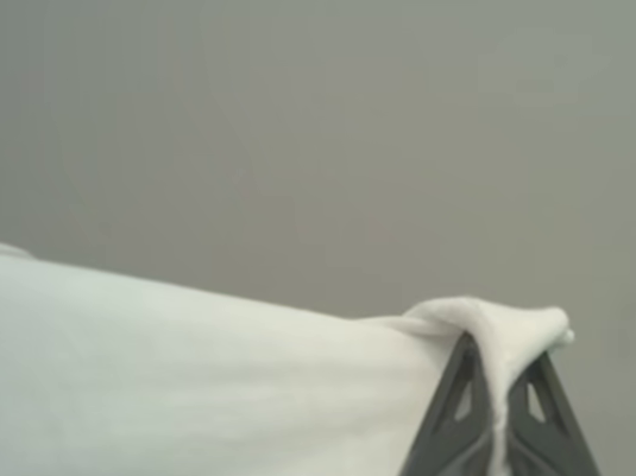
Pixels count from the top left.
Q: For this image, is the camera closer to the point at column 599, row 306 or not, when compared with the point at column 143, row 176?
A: Yes
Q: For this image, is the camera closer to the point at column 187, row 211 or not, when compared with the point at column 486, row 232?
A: No
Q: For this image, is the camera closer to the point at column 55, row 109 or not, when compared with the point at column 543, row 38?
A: No
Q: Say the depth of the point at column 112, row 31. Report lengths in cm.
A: Approx. 37.5 cm
